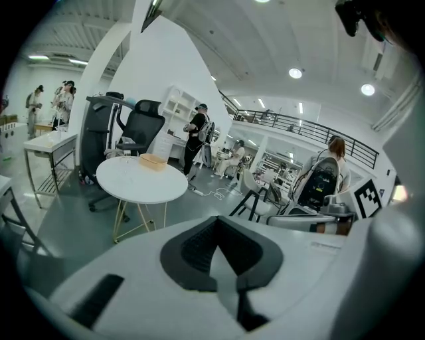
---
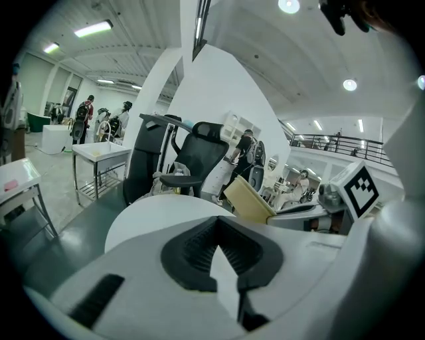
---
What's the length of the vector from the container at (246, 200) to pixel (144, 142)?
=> 1.13 m
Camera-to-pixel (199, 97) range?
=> 2.09 m
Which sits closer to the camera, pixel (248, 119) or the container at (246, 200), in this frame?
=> the container at (246, 200)
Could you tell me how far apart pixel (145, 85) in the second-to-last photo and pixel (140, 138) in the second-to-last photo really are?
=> 1.88 m
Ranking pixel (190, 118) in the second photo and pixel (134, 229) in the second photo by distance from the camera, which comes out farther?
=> pixel (190, 118) in the second photo
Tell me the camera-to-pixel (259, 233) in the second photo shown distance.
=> 0.06 m
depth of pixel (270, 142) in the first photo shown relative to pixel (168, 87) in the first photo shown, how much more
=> 2.88 m
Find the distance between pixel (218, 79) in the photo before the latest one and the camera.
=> 4.95 m
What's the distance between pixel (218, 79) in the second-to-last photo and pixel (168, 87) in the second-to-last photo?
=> 4.77 m
